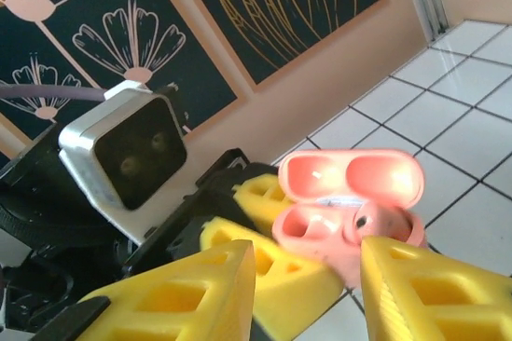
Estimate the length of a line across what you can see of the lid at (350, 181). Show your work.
True span ≈ 2.2 cm
Endpoints: (350, 205), (352, 149)
Span in the image = √((352 − 350)² + (205 − 149)²) = 56 px
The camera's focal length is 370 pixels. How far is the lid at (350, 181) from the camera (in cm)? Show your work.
Depth = focal length × true span / span in the image = 370 × 2.2 / 56 = 14.5 cm
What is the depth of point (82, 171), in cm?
15.1
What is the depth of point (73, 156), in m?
0.147
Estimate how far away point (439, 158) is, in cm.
49.7
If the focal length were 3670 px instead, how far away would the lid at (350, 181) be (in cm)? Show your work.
Depth = focal length × true span / span in the image = 3670 × 2.2 / 56 = 144.2 cm
